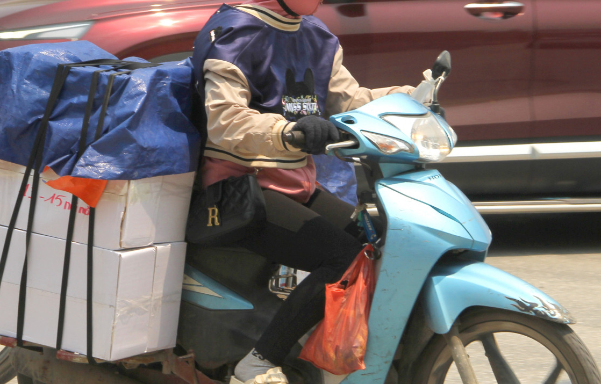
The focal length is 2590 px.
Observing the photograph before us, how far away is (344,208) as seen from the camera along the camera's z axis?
7320 mm

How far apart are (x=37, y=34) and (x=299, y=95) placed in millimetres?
5603

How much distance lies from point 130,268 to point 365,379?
0.70 metres

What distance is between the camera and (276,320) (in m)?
6.92

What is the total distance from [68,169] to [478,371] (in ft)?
3.95

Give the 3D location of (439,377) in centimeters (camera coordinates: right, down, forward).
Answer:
(36, 49, 677)

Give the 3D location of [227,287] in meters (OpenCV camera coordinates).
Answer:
(-0.20, 0.26, 7.22)

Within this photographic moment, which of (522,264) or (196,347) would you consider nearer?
(196,347)

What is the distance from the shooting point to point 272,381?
6.87 metres

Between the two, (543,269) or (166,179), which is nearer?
(166,179)

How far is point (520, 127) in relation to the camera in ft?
43.5

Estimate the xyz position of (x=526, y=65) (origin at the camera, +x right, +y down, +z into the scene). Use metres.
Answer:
(1.15, -0.65, 13.20)

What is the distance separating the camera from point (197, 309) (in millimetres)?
7197

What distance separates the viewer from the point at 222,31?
6.89m

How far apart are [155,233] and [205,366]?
51 cm

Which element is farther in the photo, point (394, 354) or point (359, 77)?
point (359, 77)

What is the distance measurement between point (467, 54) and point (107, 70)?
6111 millimetres

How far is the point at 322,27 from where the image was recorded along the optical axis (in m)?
7.28

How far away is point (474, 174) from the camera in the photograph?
13247 millimetres

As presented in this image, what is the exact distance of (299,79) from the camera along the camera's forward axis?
7.07 metres

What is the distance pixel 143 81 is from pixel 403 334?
3.19ft
